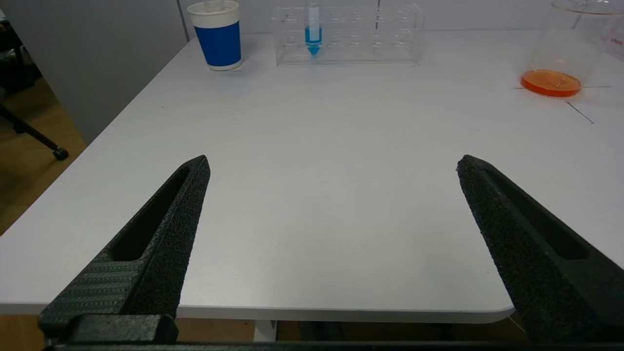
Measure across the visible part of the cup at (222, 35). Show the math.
Real span ≈ 6.5 cm
Edges: (198, 37), (239, 34)
Span in the image = √((239 - 198)² + (37 - 34)²) = 41 px
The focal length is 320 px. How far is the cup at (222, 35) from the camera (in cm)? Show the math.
Distance from the camera = focal length · real span / span in the image = 320 · 6.5 / 41 = 50.7 cm
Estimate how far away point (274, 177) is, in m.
0.32
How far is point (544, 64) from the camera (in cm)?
42.2
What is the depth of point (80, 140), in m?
1.71
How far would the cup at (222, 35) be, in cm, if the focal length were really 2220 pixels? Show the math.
Distance from the camera = focal length · real span / span in the image = 2220 · 6.5 / 41 = 352.0 cm
